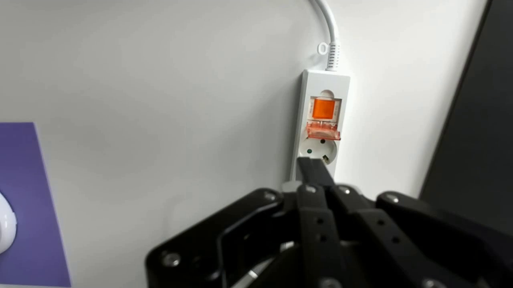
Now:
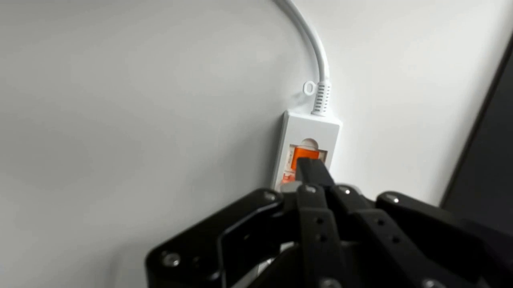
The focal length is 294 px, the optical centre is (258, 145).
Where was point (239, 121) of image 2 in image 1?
[263, 83]
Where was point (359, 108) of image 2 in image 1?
[366, 62]
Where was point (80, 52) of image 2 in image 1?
[125, 37]
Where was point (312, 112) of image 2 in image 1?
[326, 68]
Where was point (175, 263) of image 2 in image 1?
on the gripper
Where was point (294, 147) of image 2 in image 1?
[314, 98]
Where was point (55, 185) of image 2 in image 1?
[112, 154]
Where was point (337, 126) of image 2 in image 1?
[348, 77]
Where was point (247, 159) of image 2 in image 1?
[272, 116]
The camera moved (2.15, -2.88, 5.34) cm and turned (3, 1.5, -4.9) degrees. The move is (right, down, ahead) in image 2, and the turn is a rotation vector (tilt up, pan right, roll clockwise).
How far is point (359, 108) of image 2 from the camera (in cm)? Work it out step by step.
In image 1: (366, 62)
Lens distortion: small
Corrected for the turn = (366, 62) rotated by (-3, -1.5, 4.9) degrees = (362, 88)
Shift in y = 88 − 108 = -20 px
Pixels from centre = 88 − 145 = -57 px
Depth = (focal length × move down − pixels from centre × move ahead) ÷ shift = (294 × (-2.88) − (-57) × 5.34) ÷ (-20) = (-846.72 − (-304.38)) ÷ (-20) = -542.34 ÷ (-20) = 27.1 cm
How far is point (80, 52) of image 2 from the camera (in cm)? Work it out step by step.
In image 1: (125, 37)
Lens distortion: small
Corrected for the turn = (125, 37) rotated by (-3, -1.5, 4.9) degrees = (127, 42)
Shift in x = 127 − 80 = 47 px
Pixels from centre = 127 − 258 = -131 px
Depth = (focal length × move right − pixels from centre × move ahead) ÷ shift = (294 × 2.15 − (-131) × 5.34) ÷ 47 = (632.1 − (-699.54)) ÷ 47 = 1331.64 ÷ 47 = 28.3 cm
